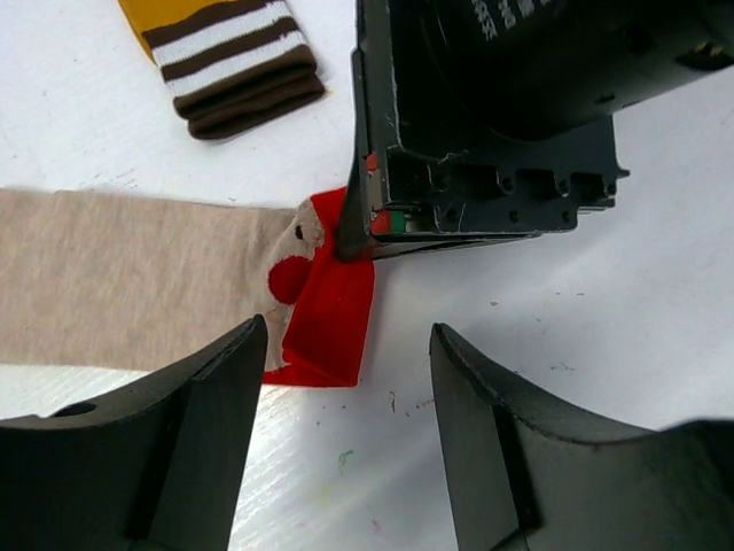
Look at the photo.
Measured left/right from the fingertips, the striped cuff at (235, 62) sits 61 mm left.
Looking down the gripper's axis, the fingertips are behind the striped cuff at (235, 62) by 143 mm.
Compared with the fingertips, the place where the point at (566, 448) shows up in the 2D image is lower.
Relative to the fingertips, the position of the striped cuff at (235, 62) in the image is higher.
